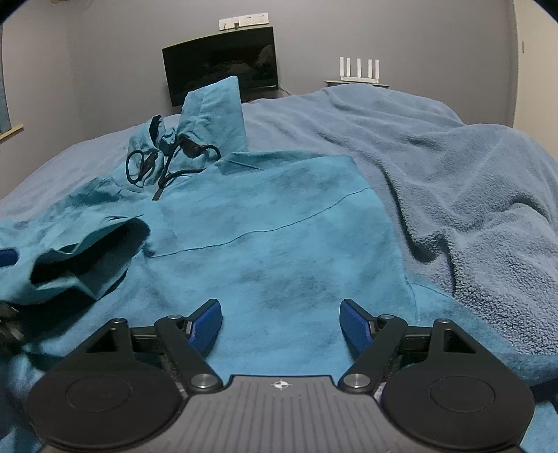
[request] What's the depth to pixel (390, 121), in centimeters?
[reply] Estimated at 51.9 centimeters.
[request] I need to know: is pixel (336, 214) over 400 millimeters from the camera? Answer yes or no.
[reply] No.
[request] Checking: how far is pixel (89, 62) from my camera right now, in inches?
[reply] 58.5 inches.
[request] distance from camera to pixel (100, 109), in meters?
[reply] I'd estimate 1.767 meters.
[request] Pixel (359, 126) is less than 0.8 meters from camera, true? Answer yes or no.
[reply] Yes.
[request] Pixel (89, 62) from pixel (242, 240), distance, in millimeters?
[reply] ~2681 millimeters
